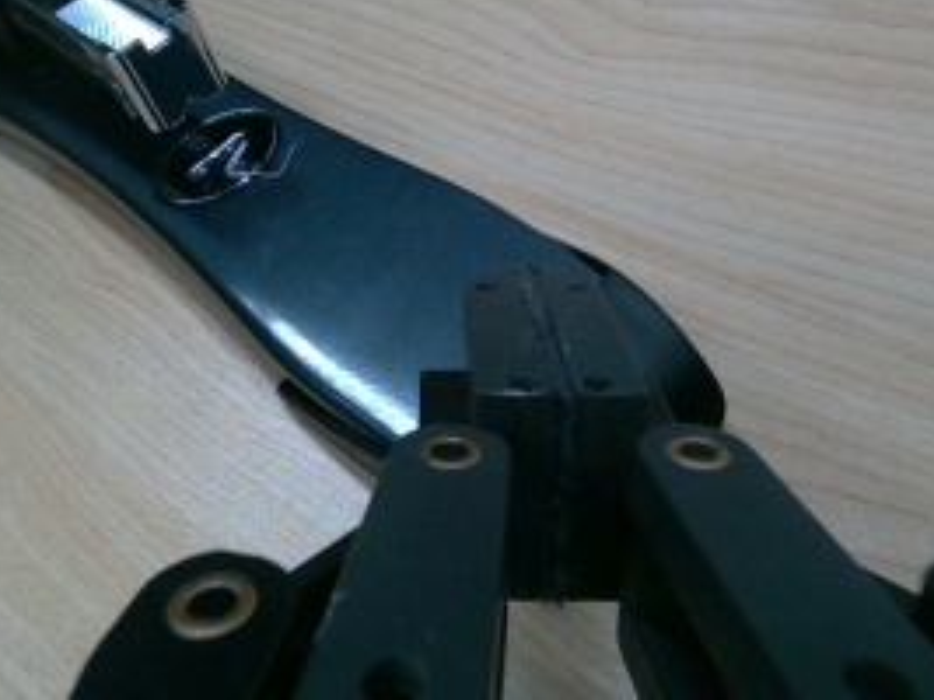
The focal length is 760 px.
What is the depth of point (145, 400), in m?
0.142
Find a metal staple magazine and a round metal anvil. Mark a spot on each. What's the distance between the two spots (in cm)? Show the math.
Metal staple magazine: pixel (117, 40), depth ~ 15.4 cm
Round metal anvil: pixel (218, 155), depth ~ 16.5 cm
Gap across the image ~ 2.8 cm
Depth gap = 16.5 - 15.4 = 1.1 cm
Straight-line distance = sqrt(gap across the image**2 + depth gap**2) = sqrt(2.8**2 + 1.1**2) = 3.0 cm
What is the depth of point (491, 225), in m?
0.136
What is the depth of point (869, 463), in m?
0.115
